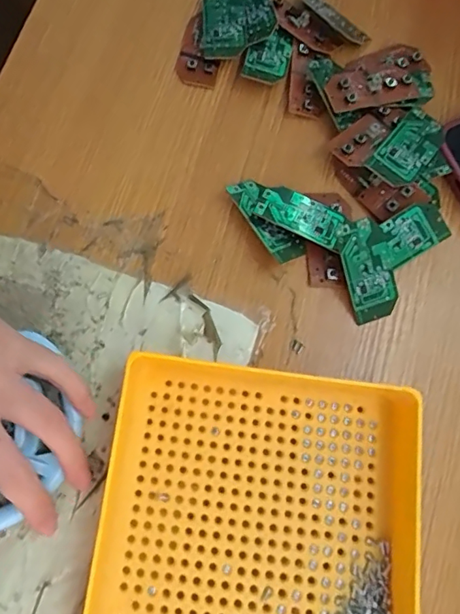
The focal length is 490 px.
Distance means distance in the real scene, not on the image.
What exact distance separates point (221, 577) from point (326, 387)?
0.354ft

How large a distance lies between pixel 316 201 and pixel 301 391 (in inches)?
4.60

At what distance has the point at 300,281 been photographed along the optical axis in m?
0.302

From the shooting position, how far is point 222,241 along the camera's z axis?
30.6cm

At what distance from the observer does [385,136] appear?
12.08 inches

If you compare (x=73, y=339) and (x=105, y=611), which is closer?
(x=105, y=611)

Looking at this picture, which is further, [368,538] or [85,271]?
[85,271]

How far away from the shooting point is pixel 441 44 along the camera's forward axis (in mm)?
364

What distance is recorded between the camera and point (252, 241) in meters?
0.307

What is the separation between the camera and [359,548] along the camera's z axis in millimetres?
266

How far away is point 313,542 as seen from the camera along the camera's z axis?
26.4 cm

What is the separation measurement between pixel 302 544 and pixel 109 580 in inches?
3.83

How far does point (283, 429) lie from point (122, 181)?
0.180 metres

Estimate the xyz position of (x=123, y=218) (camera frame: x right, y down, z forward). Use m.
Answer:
(-0.067, -0.057, 0.301)

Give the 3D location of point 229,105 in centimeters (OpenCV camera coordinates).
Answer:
(-0.1, -13.9, 32.5)

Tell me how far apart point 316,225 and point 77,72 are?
19.8 centimetres

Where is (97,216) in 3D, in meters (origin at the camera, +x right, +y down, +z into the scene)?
(-0.084, -0.059, 0.301)

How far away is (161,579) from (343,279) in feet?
0.611

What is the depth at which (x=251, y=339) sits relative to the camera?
0.295 metres

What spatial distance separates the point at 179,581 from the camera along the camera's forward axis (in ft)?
0.842
